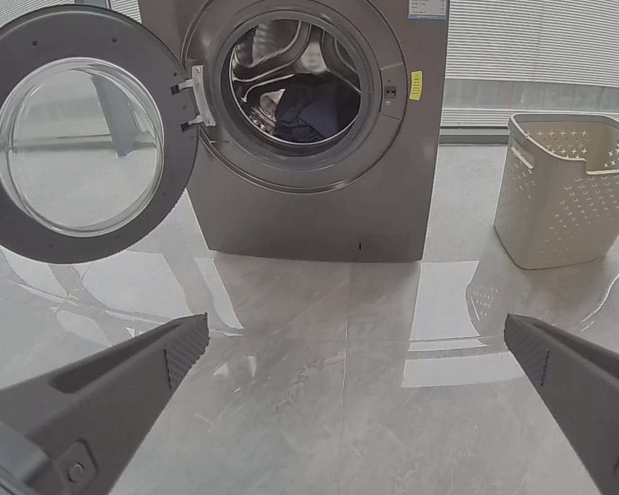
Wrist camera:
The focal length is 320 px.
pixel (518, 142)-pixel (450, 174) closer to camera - Pixel (518, 142)
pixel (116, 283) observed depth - 87 cm
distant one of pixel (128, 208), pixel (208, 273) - Pixel (208, 273)
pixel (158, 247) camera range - 97 cm
